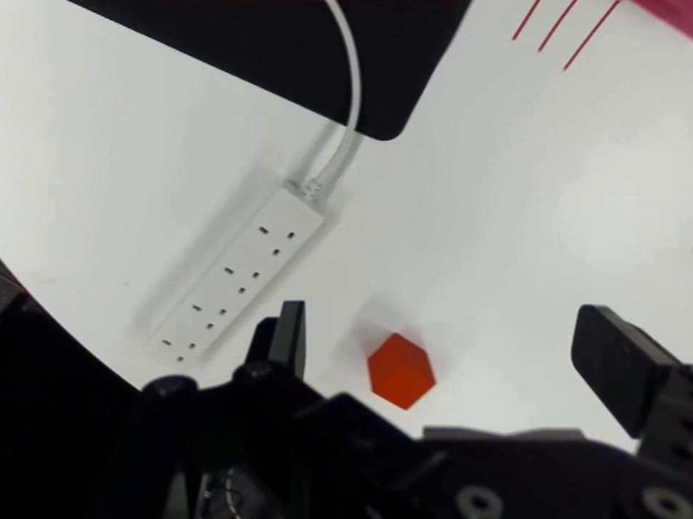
Q: For the log: distance between the black placemat at x=262, y=44 and the red block at x=401, y=371?
1. 212 millimetres
2. 329 millimetres
A: 2
Q: Measured side to side, is the red block larger than 100 millimetres?
1. Yes
2. No
A: 2
Q: In this picture, how far from the camera is the black placemat?
1. 741 millimetres
2. 387 millimetres
A: 2
